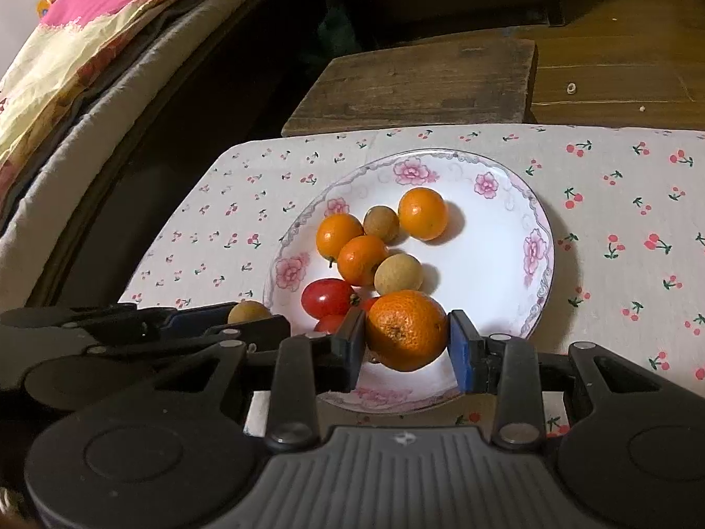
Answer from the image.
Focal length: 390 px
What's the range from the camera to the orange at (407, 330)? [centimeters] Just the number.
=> 13.0
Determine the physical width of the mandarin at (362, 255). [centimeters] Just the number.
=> 2.5
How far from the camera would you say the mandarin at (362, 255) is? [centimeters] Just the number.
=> 24.1
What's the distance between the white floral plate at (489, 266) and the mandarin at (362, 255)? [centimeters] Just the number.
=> 7.9
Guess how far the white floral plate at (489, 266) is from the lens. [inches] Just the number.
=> 9.3
